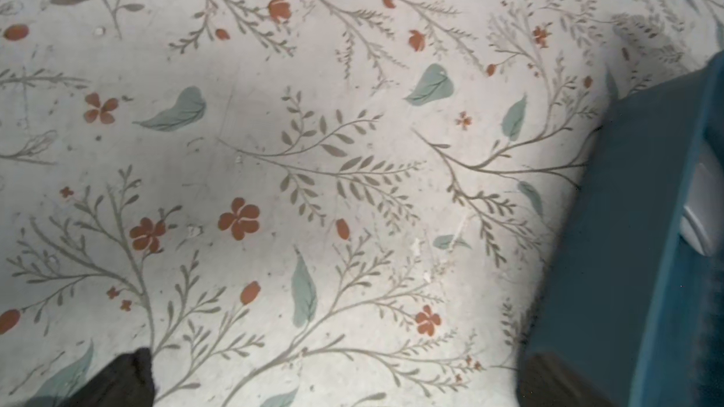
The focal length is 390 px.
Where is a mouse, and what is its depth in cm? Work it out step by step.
Position in the image: (705, 207)
Endpoints: (700, 253), (715, 156)
Size in the image = sqrt((715 - 700)^2 + (253 - 156)^2) = 98 px
Real size: about 6.1 cm
Distance = focal length * real size / size in the image = 390 * 6.1 / 98 = 24.3 cm
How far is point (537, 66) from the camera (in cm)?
24.6
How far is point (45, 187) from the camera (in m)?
0.142
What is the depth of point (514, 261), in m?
0.218
